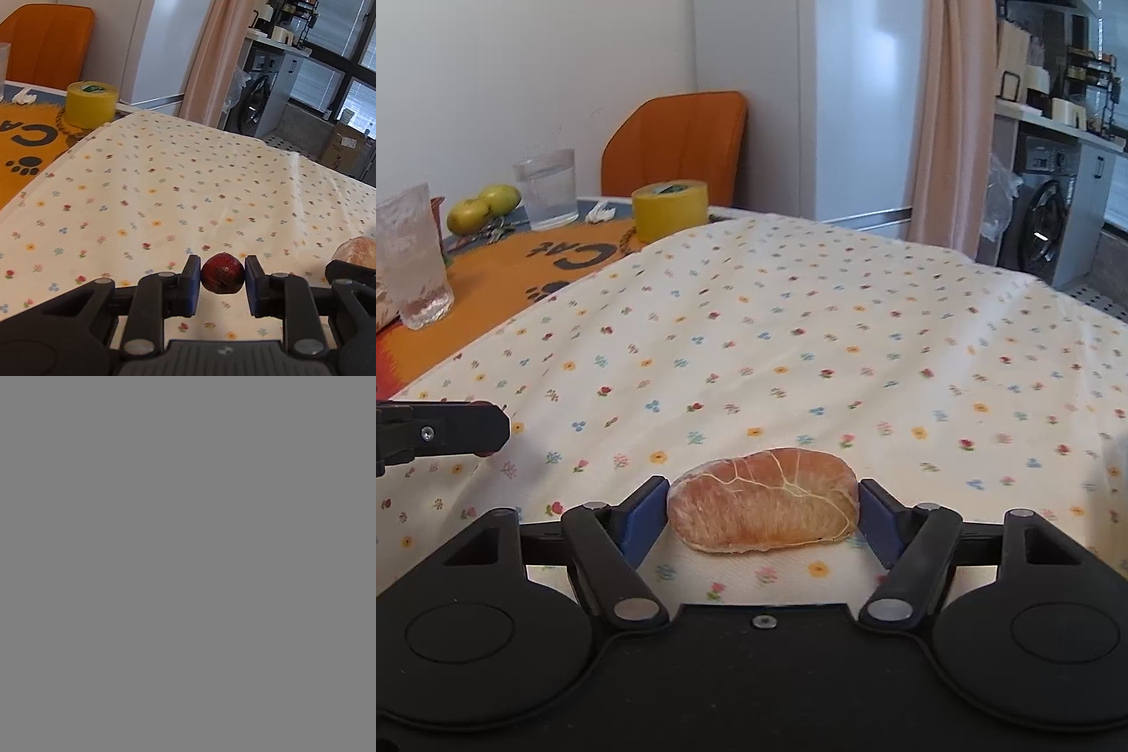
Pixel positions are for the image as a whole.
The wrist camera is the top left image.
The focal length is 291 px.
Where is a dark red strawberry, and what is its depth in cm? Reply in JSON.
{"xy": [222, 278], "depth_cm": 13.2}
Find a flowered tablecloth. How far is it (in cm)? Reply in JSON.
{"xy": [169, 187], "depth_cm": 31.1}
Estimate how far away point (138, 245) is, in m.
0.231
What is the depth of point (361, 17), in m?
2.156
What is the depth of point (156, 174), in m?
0.326
